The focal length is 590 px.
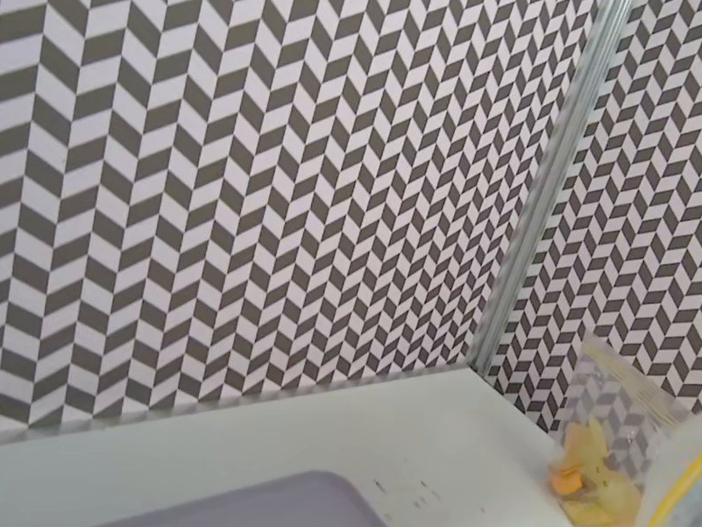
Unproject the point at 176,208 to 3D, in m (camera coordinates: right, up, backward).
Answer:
(-0.152, 0.046, -0.578)

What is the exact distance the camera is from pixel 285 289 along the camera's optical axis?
0.683 meters

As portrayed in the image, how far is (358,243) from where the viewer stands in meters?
0.713

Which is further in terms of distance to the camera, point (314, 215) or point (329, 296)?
point (329, 296)

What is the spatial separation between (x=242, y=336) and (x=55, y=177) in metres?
0.241

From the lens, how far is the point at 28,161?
0.505m

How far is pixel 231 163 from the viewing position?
0.584 metres

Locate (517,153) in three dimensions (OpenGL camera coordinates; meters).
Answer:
(0.238, 0.144, -0.795)

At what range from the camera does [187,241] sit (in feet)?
1.962

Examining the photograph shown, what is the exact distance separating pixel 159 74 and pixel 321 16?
0.148m

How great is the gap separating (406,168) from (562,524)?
0.433 metres

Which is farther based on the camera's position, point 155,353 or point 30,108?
point 155,353

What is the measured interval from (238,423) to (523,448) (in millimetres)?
383

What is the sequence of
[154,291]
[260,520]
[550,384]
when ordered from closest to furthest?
1. [260,520]
2. [154,291]
3. [550,384]

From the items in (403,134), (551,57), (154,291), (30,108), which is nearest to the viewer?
(30,108)

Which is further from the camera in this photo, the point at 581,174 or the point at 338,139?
the point at 581,174

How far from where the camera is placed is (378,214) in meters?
0.706

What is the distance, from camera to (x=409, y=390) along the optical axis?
0.832 m

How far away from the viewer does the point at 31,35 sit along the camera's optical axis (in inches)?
18.31

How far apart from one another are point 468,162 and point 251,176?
0.295 m

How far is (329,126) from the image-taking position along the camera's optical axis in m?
0.616

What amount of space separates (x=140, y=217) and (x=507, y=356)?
58.1 centimetres

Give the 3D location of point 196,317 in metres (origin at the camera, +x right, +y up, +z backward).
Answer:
(-0.149, -0.053, -0.640)
